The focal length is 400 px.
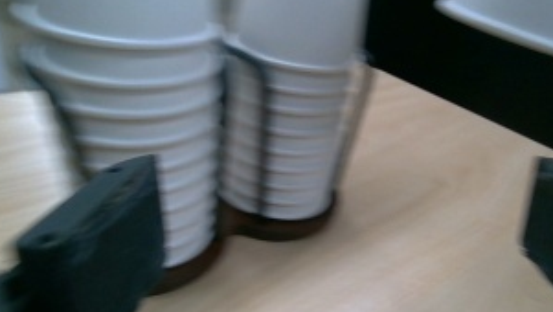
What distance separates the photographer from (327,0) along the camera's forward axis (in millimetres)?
222

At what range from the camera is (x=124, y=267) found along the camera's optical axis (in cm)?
7.6

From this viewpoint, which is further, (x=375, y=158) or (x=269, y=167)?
(x=375, y=158)

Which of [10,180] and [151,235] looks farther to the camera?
[10,180]

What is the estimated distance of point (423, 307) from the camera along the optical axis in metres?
0.247

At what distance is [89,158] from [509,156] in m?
0.439

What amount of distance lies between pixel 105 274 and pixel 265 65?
181 millimetres

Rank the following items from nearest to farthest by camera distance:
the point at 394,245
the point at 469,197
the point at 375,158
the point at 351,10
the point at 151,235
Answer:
the point at 151,235 < the point at 351,10 < the point at 394,245 < the point at 469,197 < the point at 375,158

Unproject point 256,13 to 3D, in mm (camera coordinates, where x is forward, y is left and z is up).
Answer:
(233, 11, 82)

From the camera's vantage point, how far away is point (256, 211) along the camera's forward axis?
28.6 cm

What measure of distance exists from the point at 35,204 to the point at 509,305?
33.7 cm

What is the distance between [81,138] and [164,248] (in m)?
0.121

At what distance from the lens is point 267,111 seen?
0.241 m

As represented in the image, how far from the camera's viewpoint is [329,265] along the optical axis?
27.2 cm

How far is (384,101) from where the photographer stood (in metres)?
0.542

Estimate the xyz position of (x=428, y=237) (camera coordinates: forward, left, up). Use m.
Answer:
(0.307, -0.121, -0.065)

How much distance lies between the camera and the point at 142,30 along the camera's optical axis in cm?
17.0

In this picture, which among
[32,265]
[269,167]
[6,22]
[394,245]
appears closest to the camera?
[32,265]

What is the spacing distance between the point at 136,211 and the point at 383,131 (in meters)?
0.414

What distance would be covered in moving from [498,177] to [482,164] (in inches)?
1.04

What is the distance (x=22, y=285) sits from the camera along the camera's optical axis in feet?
0.209

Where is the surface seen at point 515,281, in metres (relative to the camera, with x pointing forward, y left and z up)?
(0.273, -0.172, -0.091)

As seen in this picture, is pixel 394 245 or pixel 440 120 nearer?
pixel 394 245
